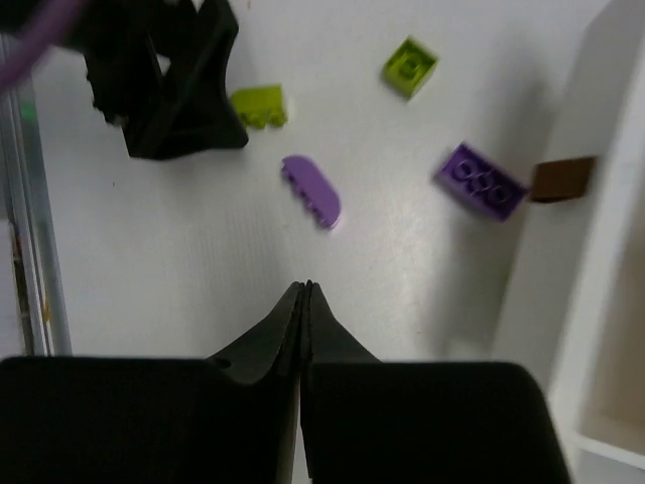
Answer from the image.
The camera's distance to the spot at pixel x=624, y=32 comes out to 197 mm.
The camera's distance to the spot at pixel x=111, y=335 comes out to 336 mm.
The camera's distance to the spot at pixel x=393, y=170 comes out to 330 mm.
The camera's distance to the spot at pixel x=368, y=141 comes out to 332 mm.
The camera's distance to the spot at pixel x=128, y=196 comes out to 342 mm.
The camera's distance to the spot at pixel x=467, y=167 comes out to 310 mm.
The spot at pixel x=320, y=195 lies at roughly 301 mm from the camera.
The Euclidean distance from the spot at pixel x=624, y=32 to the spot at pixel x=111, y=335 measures 405 mm.
